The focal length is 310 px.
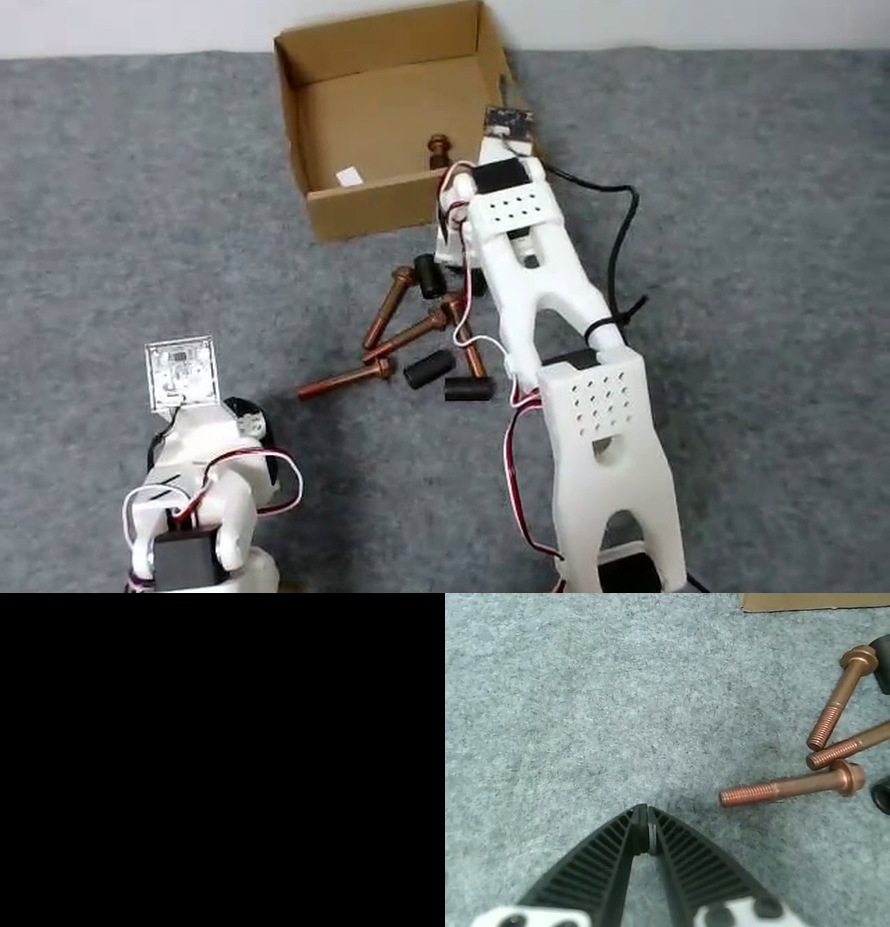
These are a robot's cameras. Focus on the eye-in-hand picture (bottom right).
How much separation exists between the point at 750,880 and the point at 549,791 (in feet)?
0.402

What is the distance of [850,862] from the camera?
16.2 cm

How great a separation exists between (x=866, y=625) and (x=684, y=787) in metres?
0.178

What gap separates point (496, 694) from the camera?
0.189 m

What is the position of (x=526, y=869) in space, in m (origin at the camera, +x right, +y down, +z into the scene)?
(-0.069, 0.053, 0.154)

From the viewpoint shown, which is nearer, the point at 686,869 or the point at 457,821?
the point at 686,869

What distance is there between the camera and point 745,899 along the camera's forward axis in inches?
3.00

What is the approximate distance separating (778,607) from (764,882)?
0.181 meters

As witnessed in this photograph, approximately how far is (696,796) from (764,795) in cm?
3.5

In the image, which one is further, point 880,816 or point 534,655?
point 534,655

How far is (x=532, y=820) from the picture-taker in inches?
6.43

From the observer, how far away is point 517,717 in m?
0.185

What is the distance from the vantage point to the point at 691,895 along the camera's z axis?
7.9 centimetres

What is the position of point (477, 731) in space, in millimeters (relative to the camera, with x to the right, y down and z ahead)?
(-108, -17, 181)

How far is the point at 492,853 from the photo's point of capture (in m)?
0.157

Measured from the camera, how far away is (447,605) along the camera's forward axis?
8.47 inches

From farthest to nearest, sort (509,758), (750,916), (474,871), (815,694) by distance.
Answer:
(815,694) > (509,758) > (474,871) > (750,916)

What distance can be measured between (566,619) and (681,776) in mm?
134

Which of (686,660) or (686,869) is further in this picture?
(686,660)

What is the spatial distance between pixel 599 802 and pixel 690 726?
6.8 cm

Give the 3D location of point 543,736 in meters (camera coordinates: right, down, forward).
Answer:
(-0.071, -0.014, 0.181)

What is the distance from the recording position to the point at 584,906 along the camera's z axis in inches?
3.04

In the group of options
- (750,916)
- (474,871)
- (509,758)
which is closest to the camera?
(750,916)
